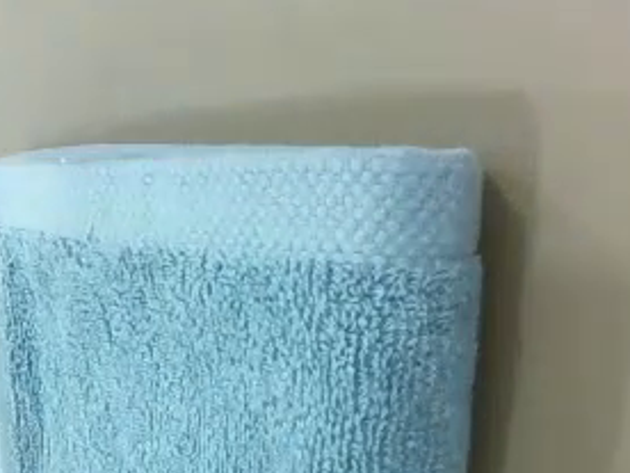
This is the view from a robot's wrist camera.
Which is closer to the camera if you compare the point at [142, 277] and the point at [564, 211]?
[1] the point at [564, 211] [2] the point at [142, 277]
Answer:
1
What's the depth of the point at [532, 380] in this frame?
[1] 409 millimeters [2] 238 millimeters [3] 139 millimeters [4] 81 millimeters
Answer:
3
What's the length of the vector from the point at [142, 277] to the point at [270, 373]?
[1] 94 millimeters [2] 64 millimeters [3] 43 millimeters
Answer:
3
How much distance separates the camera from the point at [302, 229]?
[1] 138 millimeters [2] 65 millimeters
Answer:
1
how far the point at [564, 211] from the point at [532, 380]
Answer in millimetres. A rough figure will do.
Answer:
30 millimeters
